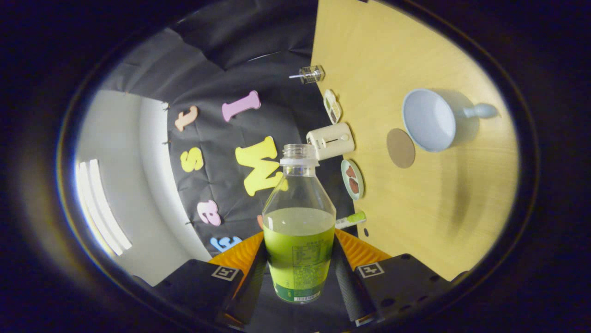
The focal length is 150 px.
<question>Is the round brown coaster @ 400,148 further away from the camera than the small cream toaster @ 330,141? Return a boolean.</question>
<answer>False</answer>
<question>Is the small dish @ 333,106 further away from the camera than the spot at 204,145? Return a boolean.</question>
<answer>False</answer>
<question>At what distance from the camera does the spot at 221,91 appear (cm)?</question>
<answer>Somewhere near 82.0 centimeters.</answer>
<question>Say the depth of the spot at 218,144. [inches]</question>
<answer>Depth: 34.7 inches.</answer>
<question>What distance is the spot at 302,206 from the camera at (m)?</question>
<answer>Somewhere near 0.096 meters.</answer>
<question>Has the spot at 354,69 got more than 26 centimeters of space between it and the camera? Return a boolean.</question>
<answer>True</answer>
